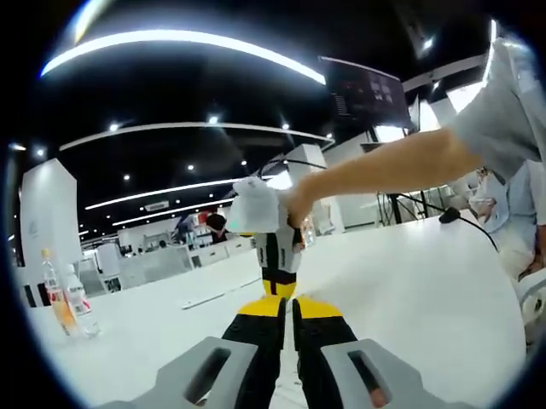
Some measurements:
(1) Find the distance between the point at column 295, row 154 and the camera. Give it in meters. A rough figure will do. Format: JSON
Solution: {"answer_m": 4.49}
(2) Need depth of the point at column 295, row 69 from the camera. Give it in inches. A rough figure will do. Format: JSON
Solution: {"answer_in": 65}
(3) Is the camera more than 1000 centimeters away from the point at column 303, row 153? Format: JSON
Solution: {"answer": false}
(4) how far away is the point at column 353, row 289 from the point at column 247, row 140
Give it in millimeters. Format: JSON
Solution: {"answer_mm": 3971}
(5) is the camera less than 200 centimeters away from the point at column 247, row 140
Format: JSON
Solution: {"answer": false}
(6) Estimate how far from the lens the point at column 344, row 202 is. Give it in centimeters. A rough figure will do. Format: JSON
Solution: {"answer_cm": 464}
